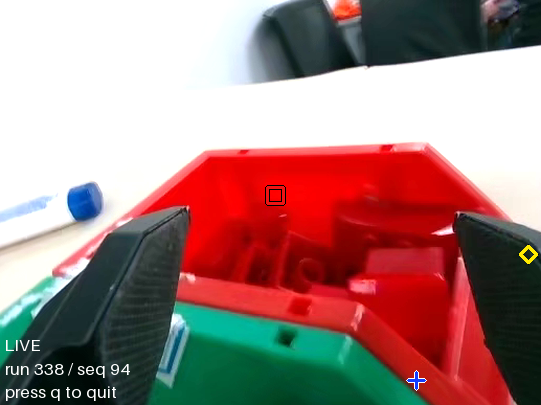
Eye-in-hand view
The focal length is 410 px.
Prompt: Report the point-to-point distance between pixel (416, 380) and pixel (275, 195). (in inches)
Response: 6.2

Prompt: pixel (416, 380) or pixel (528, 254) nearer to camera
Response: pixel (528, 254)

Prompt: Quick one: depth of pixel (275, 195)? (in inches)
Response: 10.3

